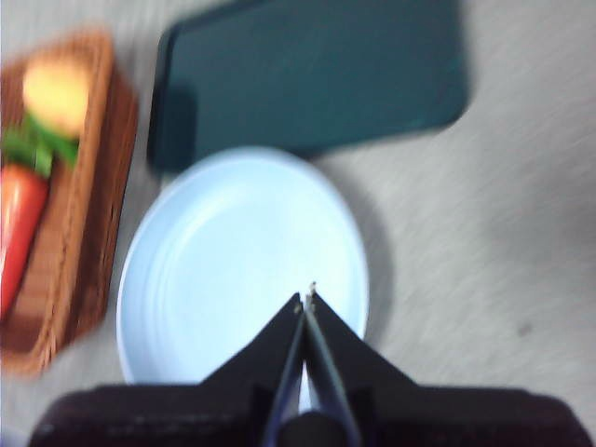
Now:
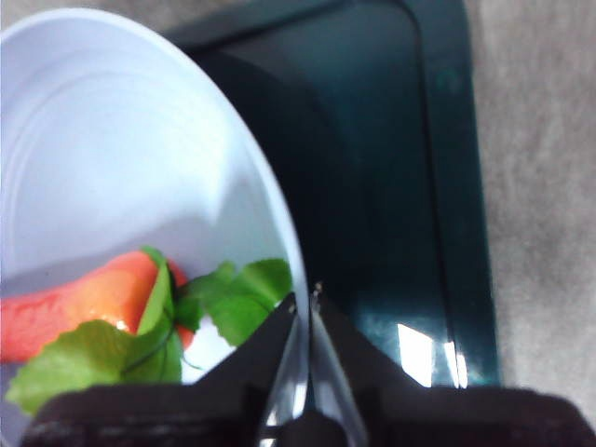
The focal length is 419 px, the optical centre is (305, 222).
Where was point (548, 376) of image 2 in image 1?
[487, 80]
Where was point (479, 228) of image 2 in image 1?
[456, 16]
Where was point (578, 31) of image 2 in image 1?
out of view
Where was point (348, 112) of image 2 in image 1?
out of view
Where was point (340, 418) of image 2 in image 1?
on the gripper
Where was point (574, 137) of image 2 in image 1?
out of view
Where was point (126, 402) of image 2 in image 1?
on the gripper
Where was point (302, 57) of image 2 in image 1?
out of view
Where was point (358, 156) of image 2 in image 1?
out of view
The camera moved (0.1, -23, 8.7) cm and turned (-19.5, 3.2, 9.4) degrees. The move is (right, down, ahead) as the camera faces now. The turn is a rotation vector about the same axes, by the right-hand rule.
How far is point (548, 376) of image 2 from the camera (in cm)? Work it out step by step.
Same point in image 1: (487, 80)
Lens distortion: small
With the camera's turn undone = (487, 80) rotated by (19.5, -3.2, -9.4) degrees = (452, -136)
Disparity in y = -136 - 376 = -512 px
Pixels from centre = -136 - 222 = -358 px
Depth = (focal length * move down - pixels from centre * move ahead) / disparity = (419 * (-23) - (-358) * 8.7) / (-512) = (-9637 - (-3114.6)) / (-512) = -6522.4 / (-512) = 12.7 cm
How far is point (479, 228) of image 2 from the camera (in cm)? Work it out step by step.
Same point in image 1: (456, 16)
Lens distortion: small
With the camera's turn undone = (456, 16) rotated by (19.5, -3.2, -9.4) degrees = (411, -229)
Disparity in y = -229 - 228 = -457 px
Pixels from centre = -229 - 222 = -451 px
Depth = (focal length * move down - pixels from centre * move ahead) / disparity = (419 * (-23) - (-451) * 8.7) / (-457) = (-9637 - (-3923.7)) / (-457) = -5713.3 / (-457) = 12.5 cm
